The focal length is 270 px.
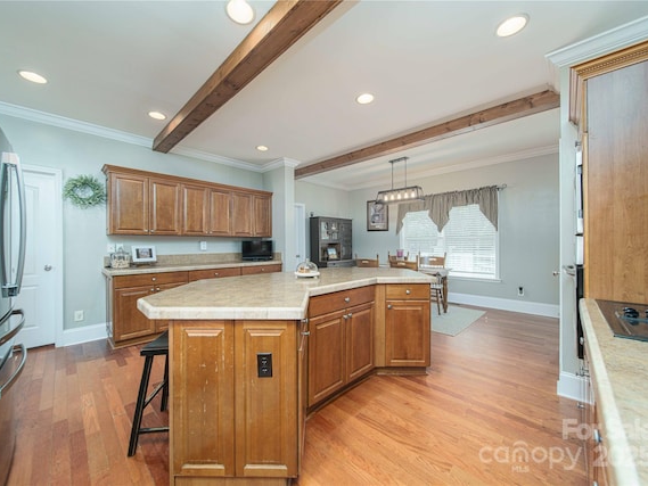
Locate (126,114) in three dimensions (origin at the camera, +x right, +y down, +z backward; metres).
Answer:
(-2.20, -1.44, -2.90)

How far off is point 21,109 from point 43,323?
2374 mm

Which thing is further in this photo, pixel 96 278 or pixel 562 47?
pixel 96 278

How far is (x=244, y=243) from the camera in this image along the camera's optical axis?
4.58m

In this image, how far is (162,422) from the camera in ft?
5.94

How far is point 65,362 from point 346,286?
300cm

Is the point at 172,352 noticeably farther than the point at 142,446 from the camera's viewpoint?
No

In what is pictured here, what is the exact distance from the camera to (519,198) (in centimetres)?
464

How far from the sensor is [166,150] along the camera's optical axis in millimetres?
3645

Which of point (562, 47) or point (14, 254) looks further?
point (562, 47)

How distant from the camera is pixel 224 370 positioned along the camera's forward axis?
49.6 inches

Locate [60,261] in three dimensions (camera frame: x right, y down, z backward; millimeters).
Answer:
(-3079, 214, -3011)

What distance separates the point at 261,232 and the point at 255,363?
3488 mm

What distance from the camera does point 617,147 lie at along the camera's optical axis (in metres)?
1.44

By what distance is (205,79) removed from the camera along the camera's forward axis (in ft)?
7.50

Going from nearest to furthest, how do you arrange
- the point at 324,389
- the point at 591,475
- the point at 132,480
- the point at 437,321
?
the point at 591,475 < the point at 132,480 < the point at 324,389 < the point at 437,321

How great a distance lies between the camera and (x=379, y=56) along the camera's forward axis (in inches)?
80.7

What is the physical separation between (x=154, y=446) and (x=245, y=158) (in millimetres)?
3945

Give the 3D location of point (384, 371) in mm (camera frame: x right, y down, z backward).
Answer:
(552, 1187, -2475)

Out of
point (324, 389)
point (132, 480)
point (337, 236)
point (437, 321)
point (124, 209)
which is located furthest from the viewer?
point (337, 236)

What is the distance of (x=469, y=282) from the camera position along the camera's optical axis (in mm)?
5187

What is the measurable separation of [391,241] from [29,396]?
593 centimetres

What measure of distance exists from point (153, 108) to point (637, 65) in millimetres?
3719
